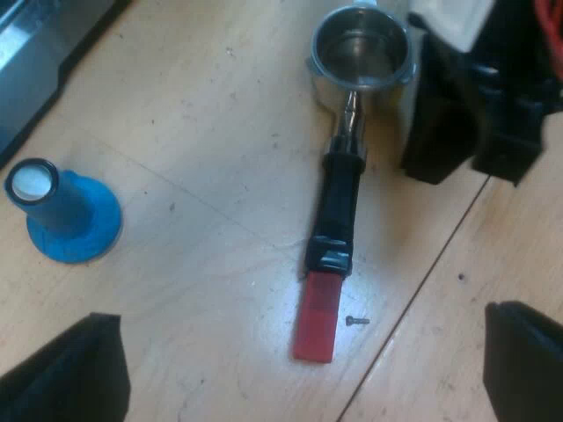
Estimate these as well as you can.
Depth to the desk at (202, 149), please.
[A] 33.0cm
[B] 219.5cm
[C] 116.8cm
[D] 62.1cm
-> A
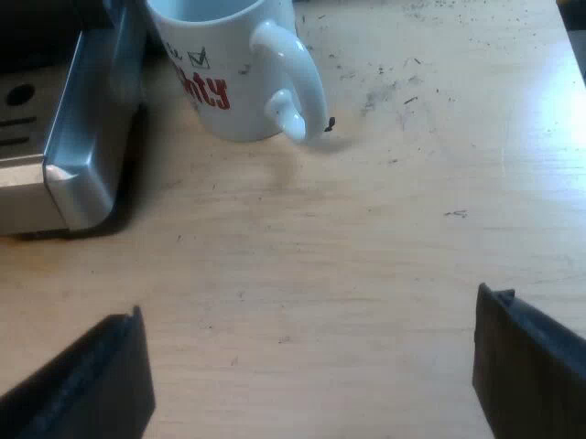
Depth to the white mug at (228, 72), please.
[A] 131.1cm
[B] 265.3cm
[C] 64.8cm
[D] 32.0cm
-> D
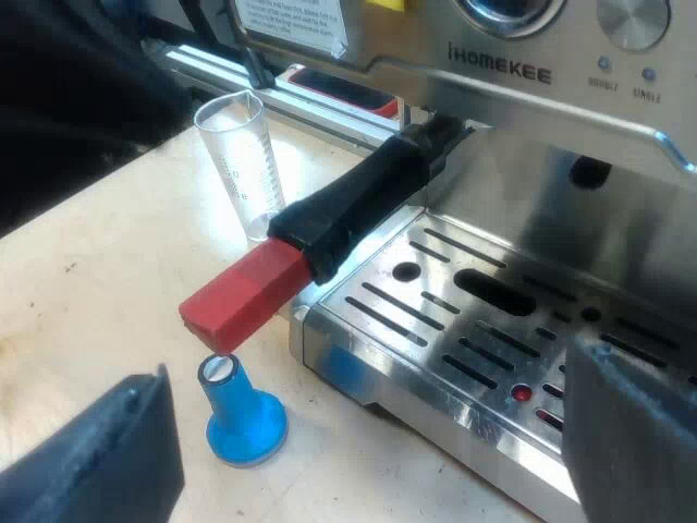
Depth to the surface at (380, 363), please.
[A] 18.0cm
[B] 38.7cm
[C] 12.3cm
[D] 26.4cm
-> B
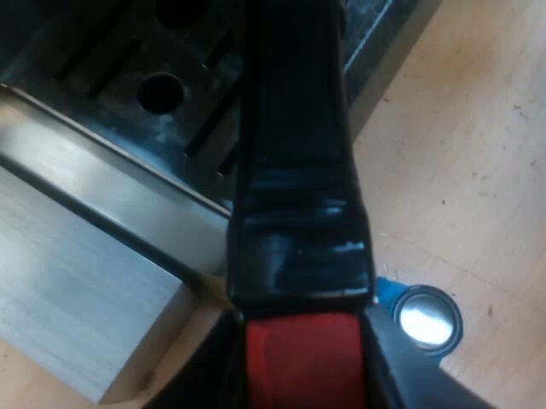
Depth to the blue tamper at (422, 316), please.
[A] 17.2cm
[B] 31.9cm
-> A
